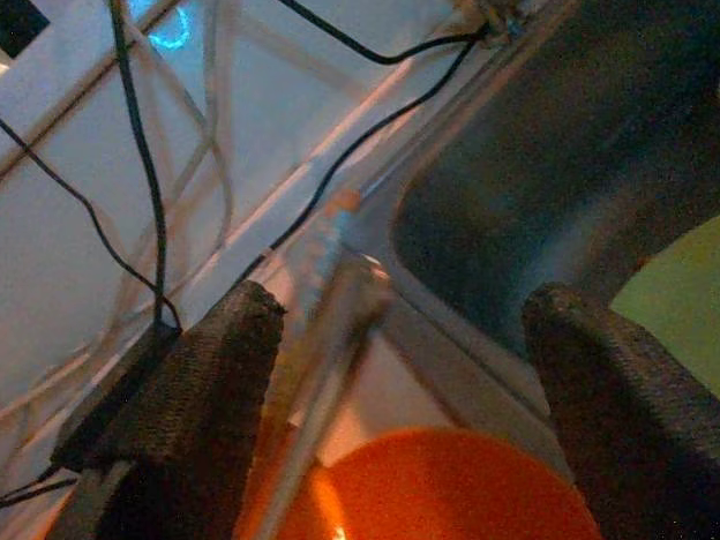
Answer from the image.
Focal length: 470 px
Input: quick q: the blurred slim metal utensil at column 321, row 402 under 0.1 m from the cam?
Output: nope
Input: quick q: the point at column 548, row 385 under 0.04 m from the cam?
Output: nope
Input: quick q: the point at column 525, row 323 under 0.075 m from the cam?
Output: nope
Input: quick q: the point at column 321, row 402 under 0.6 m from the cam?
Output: yep
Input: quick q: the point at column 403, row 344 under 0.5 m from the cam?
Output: yep
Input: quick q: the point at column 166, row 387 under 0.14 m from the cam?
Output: yep
